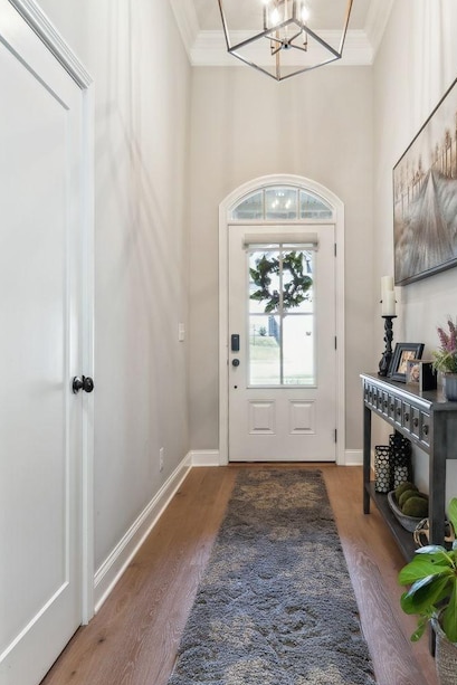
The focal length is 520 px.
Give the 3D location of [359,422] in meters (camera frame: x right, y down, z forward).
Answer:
(1.04, 0.63, 4.04)

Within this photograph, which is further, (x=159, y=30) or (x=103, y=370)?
(x=159, y=30)

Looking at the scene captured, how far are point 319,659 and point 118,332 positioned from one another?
5.02ft

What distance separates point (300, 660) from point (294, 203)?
10.6 feet

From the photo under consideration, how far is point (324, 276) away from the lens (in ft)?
13.3

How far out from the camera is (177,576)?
2.37 metres

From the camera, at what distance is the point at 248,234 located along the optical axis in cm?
412

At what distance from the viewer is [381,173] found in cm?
371

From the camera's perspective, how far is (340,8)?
366 centimetres

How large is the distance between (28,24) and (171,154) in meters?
2.00

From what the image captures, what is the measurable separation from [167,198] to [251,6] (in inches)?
63.6

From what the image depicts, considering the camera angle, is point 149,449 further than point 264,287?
No

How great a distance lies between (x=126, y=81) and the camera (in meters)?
2.56

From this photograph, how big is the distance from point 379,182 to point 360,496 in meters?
2.27

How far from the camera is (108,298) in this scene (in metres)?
2.30

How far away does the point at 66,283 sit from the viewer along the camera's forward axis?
189cm

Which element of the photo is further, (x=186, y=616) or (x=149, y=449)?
(x=149, y=449)

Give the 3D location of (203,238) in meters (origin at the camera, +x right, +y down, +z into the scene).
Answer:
(-0.19, -0.84, 4.18)

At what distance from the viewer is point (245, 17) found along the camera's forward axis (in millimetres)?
3835

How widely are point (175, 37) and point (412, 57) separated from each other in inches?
66.8

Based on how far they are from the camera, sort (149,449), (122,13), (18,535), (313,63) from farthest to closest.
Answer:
(313,63) > (149,449) > (122,13) > (18,535)

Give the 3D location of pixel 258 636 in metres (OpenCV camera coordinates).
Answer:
(0.11, 1.03, 1.85)

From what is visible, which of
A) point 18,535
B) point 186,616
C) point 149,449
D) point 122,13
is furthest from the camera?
point 149,449
